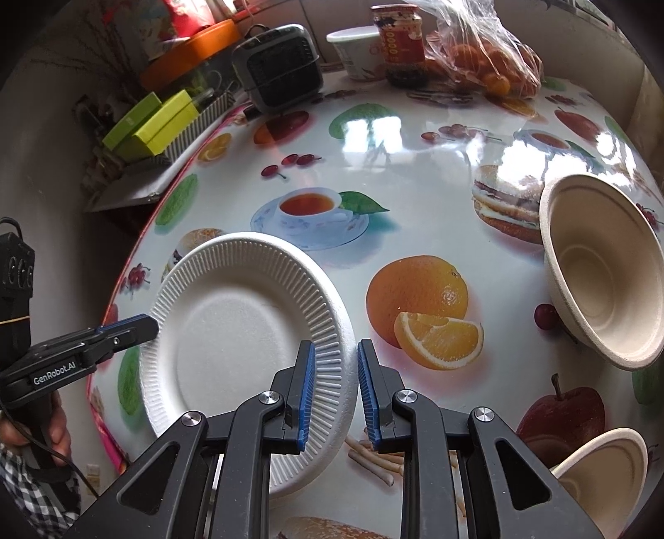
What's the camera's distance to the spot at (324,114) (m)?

~0.285 meters

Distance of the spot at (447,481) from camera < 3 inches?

yes

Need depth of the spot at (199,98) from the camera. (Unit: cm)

~40.6 centimeters

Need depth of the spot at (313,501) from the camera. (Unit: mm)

~113 millimeters

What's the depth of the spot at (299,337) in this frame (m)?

~0.141 meters

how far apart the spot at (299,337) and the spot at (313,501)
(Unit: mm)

~107 millimeters

